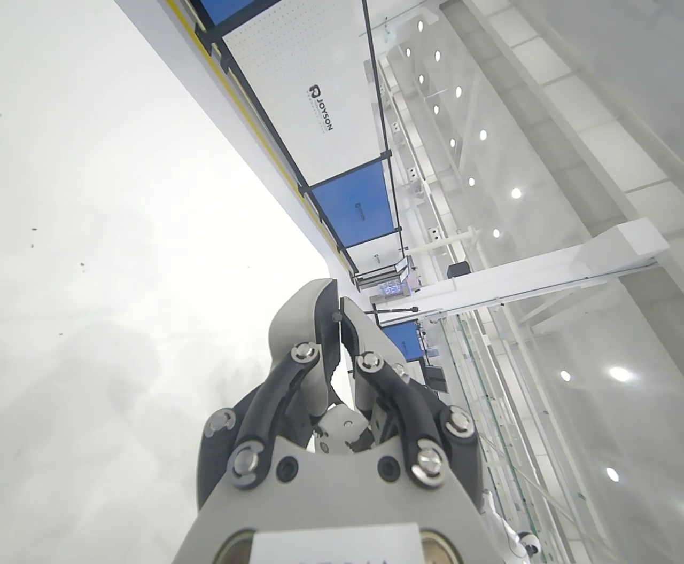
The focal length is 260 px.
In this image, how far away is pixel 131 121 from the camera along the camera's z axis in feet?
0.765

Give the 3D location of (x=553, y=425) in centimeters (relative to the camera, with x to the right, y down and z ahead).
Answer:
(347.3, 205.0, 379.1)

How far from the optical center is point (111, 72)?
222 millimetres

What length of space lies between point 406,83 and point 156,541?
743.7cm

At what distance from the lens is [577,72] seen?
8.702 feet

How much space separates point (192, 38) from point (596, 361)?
5069mm

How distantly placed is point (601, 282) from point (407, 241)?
3049mm

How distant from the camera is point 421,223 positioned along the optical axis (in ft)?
16.960

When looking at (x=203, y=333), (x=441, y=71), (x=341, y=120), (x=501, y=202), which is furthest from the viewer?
(x=441, y=71)

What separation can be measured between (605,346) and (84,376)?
441.4cm

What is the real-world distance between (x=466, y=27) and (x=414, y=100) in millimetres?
1535

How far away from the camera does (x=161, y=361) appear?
20.6 cm

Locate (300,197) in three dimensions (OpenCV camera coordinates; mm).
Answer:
(-380, -1008, 2414)

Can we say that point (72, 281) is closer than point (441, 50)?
Yes

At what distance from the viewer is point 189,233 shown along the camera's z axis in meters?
0.272

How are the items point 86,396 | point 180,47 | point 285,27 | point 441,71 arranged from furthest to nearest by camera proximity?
point 441,71 → point 285,27 → point 180,47 → point 86,396

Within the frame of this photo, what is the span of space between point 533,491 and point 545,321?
3161mm

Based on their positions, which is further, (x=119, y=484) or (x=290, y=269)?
(x=290, y=269)

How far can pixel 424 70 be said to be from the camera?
5.054 m

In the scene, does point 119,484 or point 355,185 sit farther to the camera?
point 355,185

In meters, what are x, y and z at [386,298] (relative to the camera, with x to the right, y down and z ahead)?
(0.944, 0.015, 4.649)

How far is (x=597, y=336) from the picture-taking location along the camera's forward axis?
296.5cm

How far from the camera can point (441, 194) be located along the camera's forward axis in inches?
206.69
